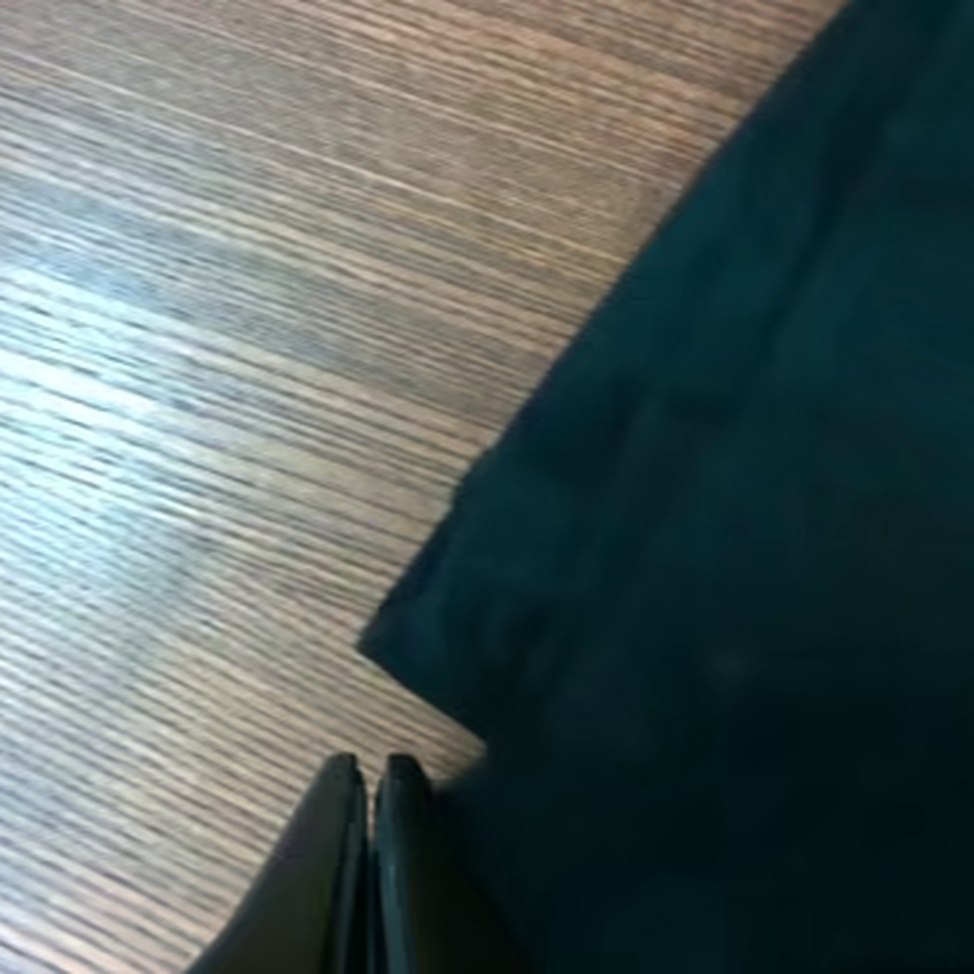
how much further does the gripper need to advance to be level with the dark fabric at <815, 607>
Approximately 44 millimeters.

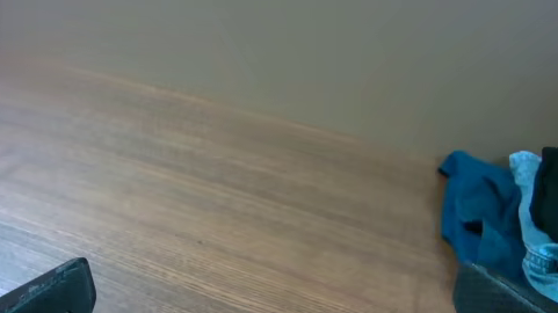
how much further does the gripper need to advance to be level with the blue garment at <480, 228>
Approximately 251 millimeters.

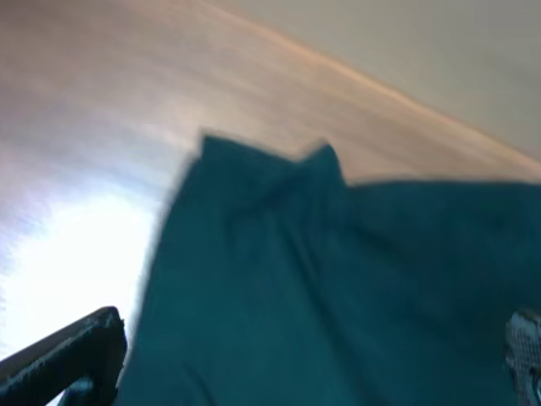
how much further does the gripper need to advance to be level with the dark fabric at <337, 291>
Approximately 216 millimeters.

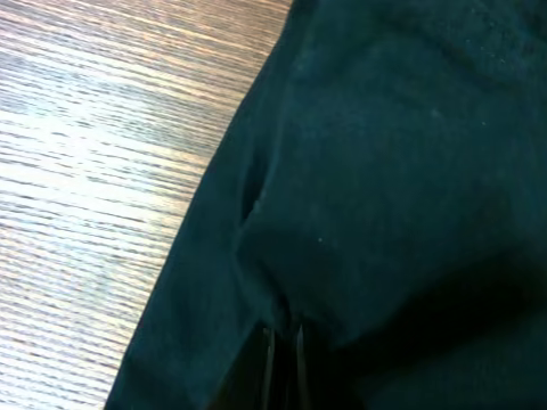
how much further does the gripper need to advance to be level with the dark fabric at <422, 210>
Approximately 29 millimeters.

